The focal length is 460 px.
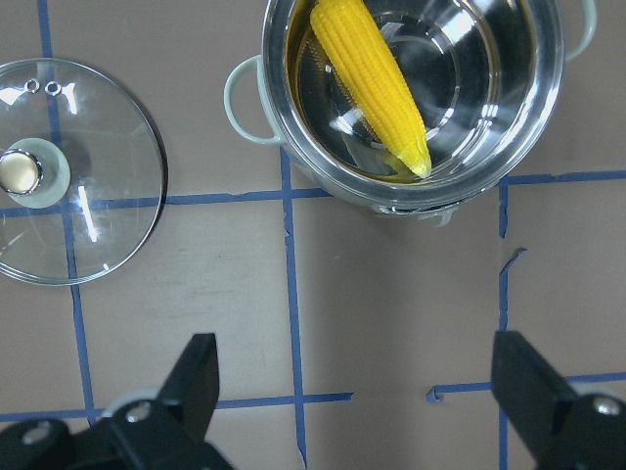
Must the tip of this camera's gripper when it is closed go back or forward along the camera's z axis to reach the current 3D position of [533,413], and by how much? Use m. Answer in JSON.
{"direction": "back", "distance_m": 0.043}

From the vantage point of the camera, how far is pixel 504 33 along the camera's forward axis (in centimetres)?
40.3

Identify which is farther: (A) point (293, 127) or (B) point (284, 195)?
(B) point (284, 195)

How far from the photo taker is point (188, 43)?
48.0cm

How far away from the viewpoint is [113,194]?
19.47 inches

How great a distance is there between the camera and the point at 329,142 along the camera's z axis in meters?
0.445

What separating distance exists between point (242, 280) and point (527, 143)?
12.54 inches

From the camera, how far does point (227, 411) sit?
530mm

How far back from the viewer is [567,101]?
1.644ft

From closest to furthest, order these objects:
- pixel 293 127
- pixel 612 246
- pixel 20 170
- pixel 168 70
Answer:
pixel 293 127
pixel 20 170
pixel 168 70
pixel 612 246

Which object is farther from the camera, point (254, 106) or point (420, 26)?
point (254, 106)

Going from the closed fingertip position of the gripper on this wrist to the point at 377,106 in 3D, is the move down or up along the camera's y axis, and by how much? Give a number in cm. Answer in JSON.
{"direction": "up", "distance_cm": 15.3}

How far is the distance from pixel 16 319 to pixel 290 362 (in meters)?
0.309

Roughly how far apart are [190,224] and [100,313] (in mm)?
143

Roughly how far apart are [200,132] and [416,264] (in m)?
0.278

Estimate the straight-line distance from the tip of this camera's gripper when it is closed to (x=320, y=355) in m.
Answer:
0.380

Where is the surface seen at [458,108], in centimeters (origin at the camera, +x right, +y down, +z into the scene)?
(13.4, -12.3, 44.8)

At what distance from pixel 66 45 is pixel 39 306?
0.283m

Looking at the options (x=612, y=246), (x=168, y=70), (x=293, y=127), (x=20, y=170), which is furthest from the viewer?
(x=612, y=246)

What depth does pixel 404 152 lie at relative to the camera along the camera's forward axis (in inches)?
16.65

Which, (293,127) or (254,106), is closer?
(293,127)

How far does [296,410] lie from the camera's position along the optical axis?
1.747 feet

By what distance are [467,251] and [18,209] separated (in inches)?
19.48

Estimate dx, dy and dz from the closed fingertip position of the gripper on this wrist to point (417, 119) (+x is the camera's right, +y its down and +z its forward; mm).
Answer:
(76, -142, 256)

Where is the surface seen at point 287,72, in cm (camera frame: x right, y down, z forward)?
(-2.7, -12.7, 36.1)

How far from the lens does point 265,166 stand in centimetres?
49.8

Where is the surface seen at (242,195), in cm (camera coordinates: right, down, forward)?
(-8.6, -4.2, 50.1)
